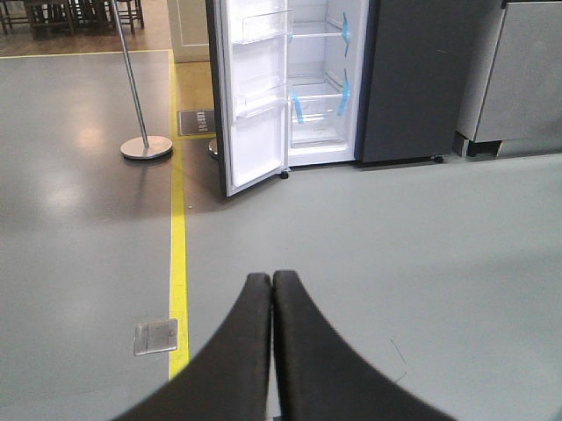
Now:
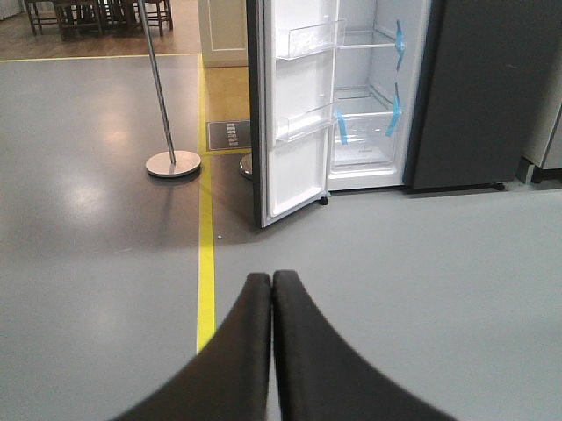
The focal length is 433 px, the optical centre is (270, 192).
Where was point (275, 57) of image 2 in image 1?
[231, 42]
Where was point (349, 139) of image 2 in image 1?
[304, 118]
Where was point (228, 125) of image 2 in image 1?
[198, 114]
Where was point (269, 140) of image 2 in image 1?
[230, 117]
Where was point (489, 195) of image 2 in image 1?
[430, 166]
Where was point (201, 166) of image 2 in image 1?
[173, 149]
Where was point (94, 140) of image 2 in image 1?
[70, 129]
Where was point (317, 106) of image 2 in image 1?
[272, 86]
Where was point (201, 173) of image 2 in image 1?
[173, 155]
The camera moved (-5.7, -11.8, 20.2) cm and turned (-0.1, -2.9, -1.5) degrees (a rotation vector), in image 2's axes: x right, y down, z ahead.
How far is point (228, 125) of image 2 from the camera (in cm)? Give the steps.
Match in image 1: (198, 114)
Lens distortion: small
Without the rotation = (198, 114) rotated by (0.1, 2.9, 1.5) degrees = (222, 112)
Shift in y = 112 - 125 = -13 px
Pixels from centre = 112 - 192 = -80 px
Depth = (focal length × move down - pixels from centre × move ahead) / shift = (433 × (-11.8) - (-80) × 20.2) / (-13) = (-5109.4 - (-1616)) / (-13) = -3493.4 / (-13) = 268.7 cm
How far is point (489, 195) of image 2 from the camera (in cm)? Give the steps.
Match in image 1: (430, 166)
Lens distortion: small
Without the rotation = (430, 166) rotated by (0.1, 2.9, 1.5) degrees = (456, 169)
Shift in x = 456 - 489 = -33 px
Pixels from centre = 456 - 270 = 186 px
Depth = (focal length × move right - pixels from centre × move ahead) / shift = (433 × (-5.7) - 186 × 20.2) / (-33) = (-2468.1 - 3757.2) / (-33) = -6225.3 / (-33) = 188.6 cm
